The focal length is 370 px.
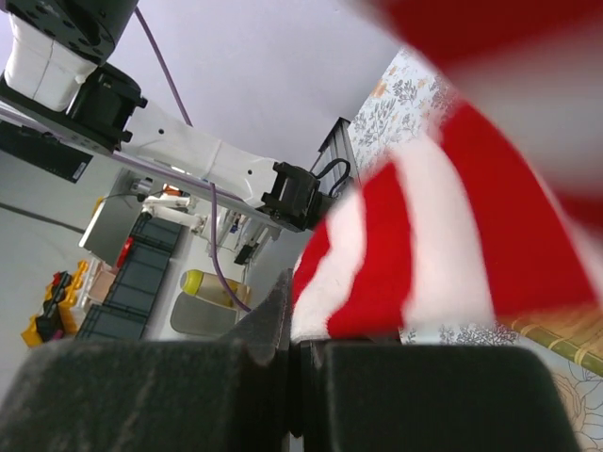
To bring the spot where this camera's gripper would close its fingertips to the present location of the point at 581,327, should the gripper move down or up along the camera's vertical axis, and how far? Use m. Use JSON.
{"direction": "down", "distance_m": 0.035}

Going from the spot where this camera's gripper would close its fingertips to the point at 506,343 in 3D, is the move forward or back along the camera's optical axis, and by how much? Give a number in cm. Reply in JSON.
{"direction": "forward", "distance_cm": 12.2}

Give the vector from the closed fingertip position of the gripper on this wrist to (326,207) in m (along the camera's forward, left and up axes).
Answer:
(0.409, -0.038, 0.053)

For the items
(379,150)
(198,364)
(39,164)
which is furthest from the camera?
(39,164)

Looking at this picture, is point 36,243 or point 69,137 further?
point 36,243

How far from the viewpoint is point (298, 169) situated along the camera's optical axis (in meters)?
0.525

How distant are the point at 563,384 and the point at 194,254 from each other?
112.64 inches

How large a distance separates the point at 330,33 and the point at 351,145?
212mm

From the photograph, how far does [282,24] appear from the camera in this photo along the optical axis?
67.7 cm

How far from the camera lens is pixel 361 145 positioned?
65.6 centimetres

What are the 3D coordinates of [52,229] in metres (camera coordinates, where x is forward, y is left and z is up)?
(2.652, 1.807, 0.006)

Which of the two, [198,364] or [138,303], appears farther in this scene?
[138,303]

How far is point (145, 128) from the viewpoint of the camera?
44.0 centimetres

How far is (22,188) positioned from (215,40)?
2.789 meters

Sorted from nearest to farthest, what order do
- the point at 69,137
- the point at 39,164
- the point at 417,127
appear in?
the point at 69,137 < the point at 417,127 < the point at 39,164

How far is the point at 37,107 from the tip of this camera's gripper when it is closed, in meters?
0.385

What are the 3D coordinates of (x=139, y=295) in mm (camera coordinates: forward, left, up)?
(2466, 1084, -436)

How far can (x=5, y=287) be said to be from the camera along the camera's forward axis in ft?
7.633

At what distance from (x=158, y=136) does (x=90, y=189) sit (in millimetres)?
2942

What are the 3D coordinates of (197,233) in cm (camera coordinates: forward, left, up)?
(154.1, 43.5, -1.2)

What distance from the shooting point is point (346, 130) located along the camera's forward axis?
2.517ft

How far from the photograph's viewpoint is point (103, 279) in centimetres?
243.3

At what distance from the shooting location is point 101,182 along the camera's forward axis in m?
3.034

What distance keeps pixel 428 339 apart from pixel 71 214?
307.2 cm

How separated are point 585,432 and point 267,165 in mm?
421

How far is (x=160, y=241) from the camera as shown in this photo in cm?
282.3

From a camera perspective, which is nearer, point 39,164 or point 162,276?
point 39,164
